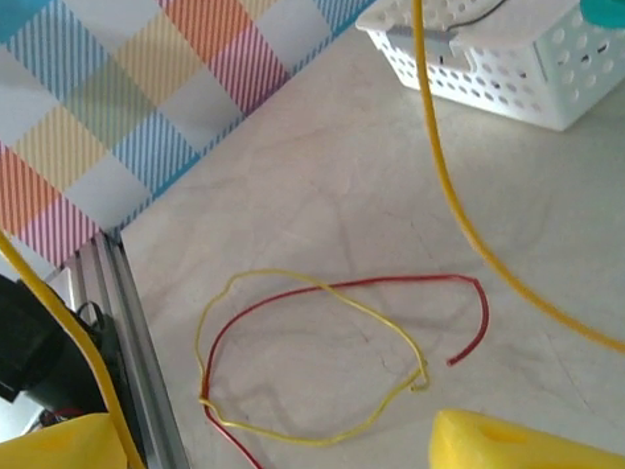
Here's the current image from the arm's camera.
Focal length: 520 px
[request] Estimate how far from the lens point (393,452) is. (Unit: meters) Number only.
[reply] 0.283
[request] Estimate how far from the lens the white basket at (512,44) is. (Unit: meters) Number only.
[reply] 0.325
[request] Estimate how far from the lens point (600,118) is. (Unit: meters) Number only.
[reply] 0.361
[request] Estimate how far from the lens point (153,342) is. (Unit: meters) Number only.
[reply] 0.468
